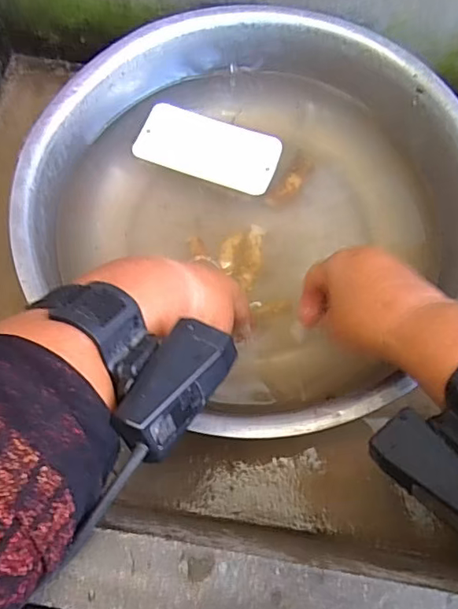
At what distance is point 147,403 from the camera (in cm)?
24.0

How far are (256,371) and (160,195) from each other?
19.7cm

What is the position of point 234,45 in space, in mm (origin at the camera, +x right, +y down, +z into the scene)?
(5, -247, 507)

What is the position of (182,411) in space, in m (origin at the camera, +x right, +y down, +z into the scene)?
(-0.022, 0.051, 0.250)

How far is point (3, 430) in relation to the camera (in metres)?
0.195

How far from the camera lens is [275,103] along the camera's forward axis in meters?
0.540

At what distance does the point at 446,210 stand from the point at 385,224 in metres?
0.055

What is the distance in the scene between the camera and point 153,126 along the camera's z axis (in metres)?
0.510

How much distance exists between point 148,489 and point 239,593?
0.225 meters

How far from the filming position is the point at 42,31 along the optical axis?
562 millimetres

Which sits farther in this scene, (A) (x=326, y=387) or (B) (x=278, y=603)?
(A) (x=326, y=387)

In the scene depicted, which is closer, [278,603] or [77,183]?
[278,603]

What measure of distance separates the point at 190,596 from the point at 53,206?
13.56 inches

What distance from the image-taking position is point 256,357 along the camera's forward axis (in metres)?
0.486

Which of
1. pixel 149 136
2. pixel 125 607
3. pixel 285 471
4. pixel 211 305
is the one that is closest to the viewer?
pixel 125 607

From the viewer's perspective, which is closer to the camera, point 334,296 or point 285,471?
point 334,296

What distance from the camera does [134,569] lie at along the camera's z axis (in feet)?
0.775

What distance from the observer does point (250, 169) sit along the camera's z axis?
1.647 feet

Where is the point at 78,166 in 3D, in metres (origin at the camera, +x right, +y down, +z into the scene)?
(-0.142, -0.131, 0.495)

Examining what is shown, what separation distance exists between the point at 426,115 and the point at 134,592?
43.6 centimetres

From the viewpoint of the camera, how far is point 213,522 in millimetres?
442

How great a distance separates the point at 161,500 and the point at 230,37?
42.5cm

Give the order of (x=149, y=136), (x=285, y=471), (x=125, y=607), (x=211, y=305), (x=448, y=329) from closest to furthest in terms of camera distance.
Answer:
(x=125, y=607), (x=448, y=329), (x=211, y=305), (x=285, y=471), (x=149, y=136)
